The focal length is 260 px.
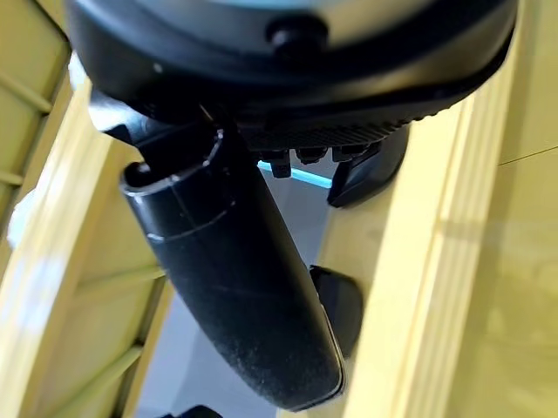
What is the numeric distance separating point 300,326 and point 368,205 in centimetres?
42.7

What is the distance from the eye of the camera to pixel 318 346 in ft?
0.26

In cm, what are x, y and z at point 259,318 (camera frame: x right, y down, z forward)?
(-0.5, 2.7, 6.9)

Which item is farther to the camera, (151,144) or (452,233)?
(452,233)

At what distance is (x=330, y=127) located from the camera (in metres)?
0.07

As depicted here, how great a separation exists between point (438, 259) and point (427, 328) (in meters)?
0.07

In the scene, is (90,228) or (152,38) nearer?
(152,38)

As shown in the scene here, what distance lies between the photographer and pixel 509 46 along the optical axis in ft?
0.20

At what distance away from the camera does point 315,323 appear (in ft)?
0.26

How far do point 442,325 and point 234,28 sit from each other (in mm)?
312

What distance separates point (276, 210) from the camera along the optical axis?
0.229 feet

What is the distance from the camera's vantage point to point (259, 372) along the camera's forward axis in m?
0.08

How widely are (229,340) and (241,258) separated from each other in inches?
0.99

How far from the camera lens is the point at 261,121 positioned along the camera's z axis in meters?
0.06

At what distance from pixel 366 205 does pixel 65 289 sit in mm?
439

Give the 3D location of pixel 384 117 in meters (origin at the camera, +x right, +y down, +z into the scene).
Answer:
(0.025, -0.024, 0.063)

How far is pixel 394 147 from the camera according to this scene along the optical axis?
0.40 meters

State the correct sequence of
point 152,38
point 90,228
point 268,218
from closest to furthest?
point 152,38 < point 268,218 < point 90,228

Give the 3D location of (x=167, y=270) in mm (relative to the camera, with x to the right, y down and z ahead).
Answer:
(-28, 14, 67)

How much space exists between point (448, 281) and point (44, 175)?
1.365ft

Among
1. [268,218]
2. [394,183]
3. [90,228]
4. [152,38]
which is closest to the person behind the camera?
[152,38]

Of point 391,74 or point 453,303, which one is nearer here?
point 391,74

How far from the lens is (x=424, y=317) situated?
0.27 meters
